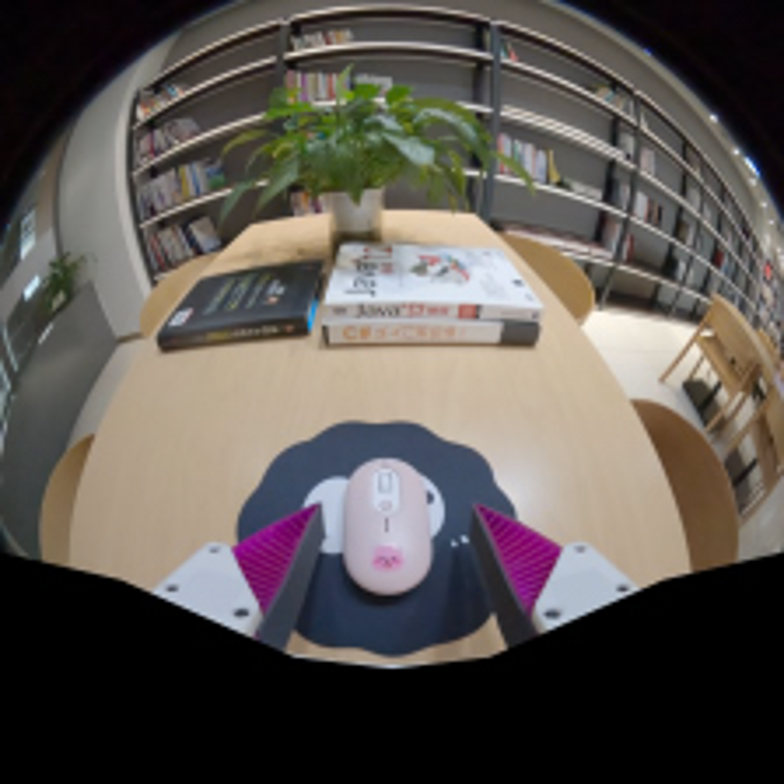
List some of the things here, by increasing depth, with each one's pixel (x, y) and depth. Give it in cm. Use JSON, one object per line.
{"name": "black mouse pad", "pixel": [453, 603], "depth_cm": 17.2}
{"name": "pink computer mouse", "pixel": [386, 537], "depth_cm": 17.5}
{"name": "white book", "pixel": [337, 330], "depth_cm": 34.5}
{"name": "white book", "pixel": [369, 281], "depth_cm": 36.7}
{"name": "black book", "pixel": [257, 302], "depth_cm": 38.3}
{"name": "wooden chair", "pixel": [173, 288], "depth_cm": 61.8}
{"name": "wooden chair", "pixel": [565, 278], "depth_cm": 64.3}
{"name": "white book", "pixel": [204, 232], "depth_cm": 152.8}

